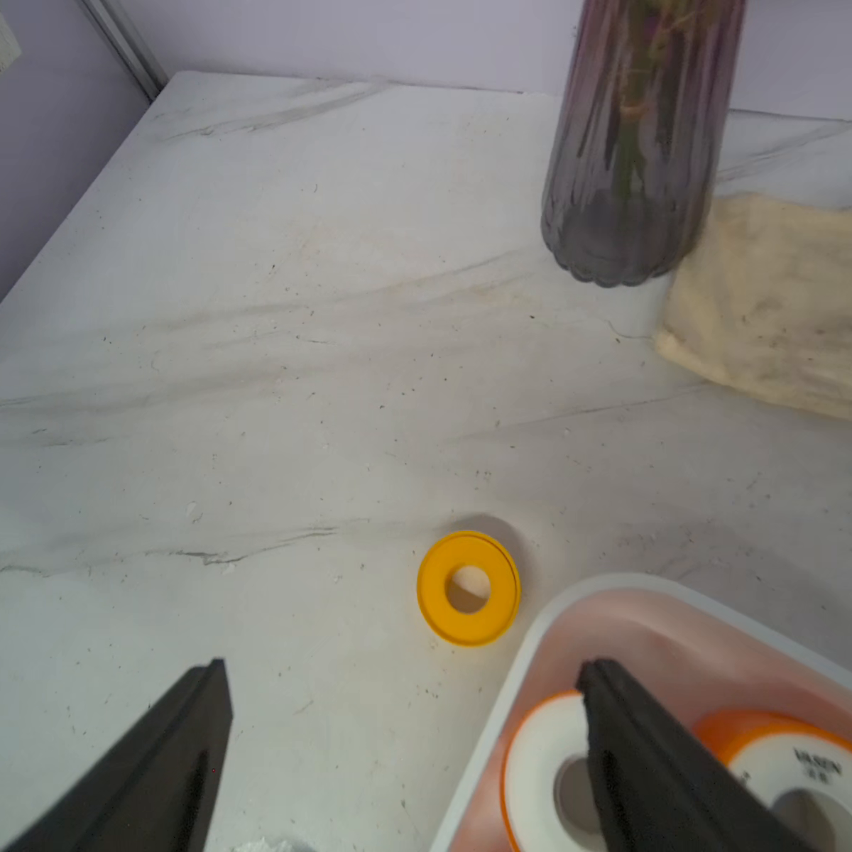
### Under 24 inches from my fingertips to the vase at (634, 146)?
Yes.

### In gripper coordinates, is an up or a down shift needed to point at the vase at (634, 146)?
Up.

